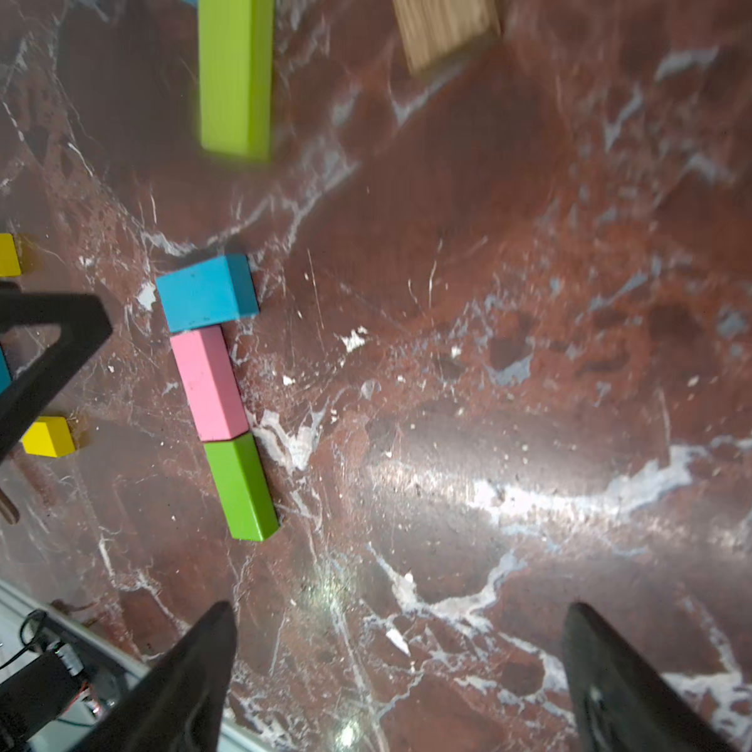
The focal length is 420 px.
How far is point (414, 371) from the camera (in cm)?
19.2
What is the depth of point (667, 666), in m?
0.17
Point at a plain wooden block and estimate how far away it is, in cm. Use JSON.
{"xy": [425, 27], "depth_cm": 14.1}
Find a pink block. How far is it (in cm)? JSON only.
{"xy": [204, 364], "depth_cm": 23.7}
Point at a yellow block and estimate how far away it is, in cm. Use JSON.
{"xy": [49, 437], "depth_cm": 35.8}
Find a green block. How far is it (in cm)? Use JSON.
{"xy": [233, 458], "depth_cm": 24.5}
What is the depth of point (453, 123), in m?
0.16
